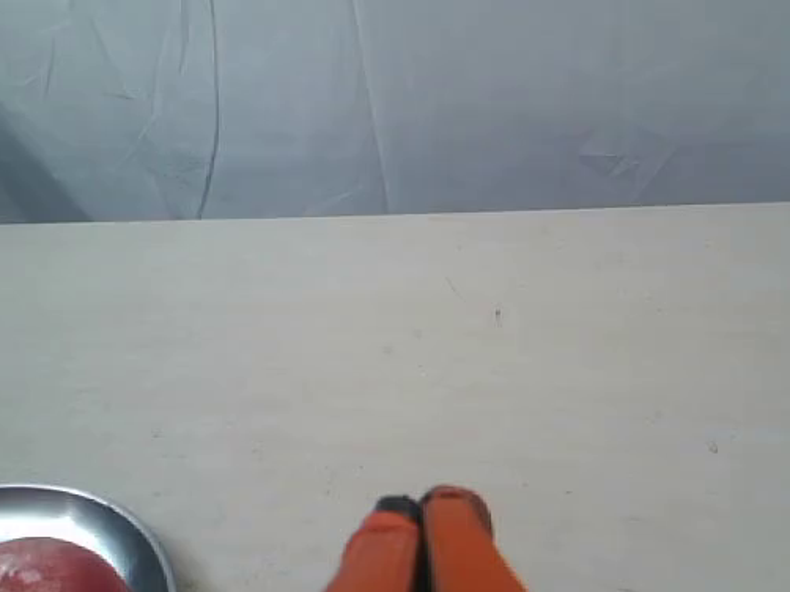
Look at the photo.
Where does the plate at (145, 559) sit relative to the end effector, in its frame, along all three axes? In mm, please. Move the gripper 131 mm left, 154 mm down and 214 mm forward.
